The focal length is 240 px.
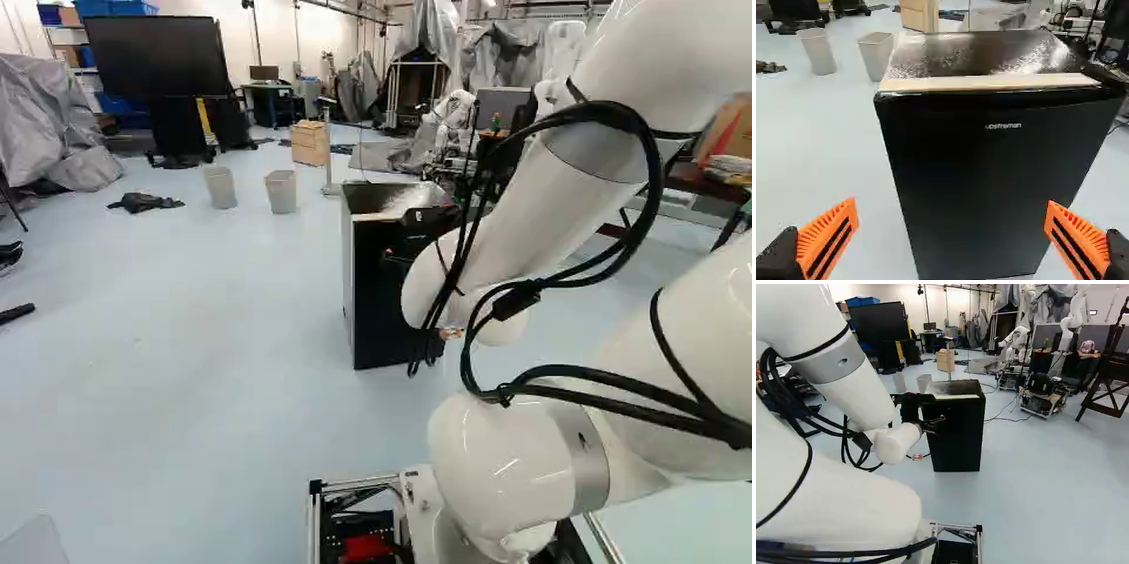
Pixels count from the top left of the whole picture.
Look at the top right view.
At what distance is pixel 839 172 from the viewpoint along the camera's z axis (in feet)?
4.644

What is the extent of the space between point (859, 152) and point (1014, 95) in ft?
4.277

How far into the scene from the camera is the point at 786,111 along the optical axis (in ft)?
6.579

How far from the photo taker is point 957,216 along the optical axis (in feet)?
2.117

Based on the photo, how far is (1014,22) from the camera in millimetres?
3582

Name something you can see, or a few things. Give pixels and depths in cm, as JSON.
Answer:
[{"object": "closed black fridge", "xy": [993, 173], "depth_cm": 54.2}]

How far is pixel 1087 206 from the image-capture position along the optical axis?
113.3 cm

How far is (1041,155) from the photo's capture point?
51.1 cm

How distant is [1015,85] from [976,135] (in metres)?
0.124

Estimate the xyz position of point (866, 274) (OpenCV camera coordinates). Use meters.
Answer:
(-0.300, 0.535, 0.932)

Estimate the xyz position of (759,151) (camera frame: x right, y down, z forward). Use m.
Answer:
(-1.183, 0.075, 1.600)

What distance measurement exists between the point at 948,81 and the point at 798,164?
4.439 feet

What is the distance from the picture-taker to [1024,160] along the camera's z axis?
0.521 meters

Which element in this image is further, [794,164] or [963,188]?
[794,164]

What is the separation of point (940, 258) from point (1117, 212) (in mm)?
920

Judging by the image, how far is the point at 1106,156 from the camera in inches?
56.02

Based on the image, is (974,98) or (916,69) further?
(916,69)

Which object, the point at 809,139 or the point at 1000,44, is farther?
the point at 809,139
